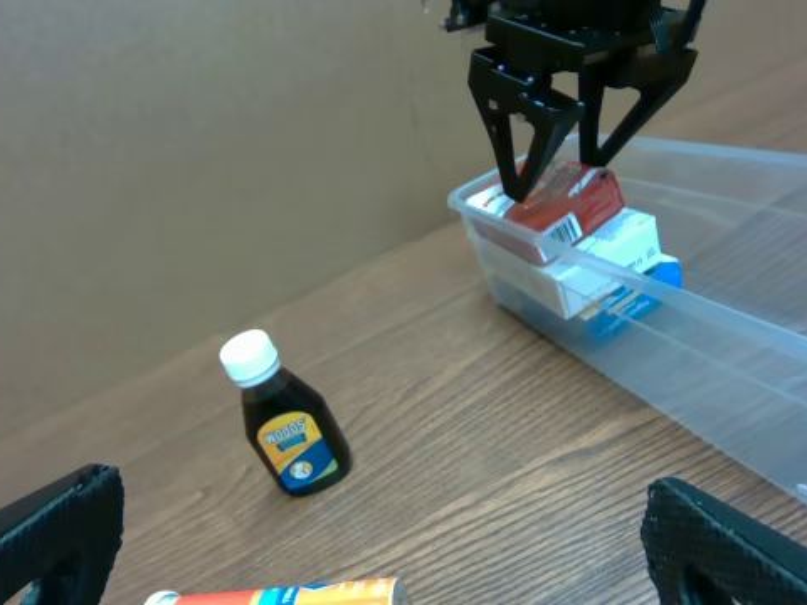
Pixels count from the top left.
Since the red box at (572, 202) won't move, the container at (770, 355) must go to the left in the image to meet it.
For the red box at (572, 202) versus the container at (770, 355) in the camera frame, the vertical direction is up.
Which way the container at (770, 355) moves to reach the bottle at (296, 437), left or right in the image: left.
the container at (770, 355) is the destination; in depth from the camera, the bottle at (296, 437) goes closer
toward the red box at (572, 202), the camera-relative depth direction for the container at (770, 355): farther
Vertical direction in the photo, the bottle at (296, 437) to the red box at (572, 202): up.
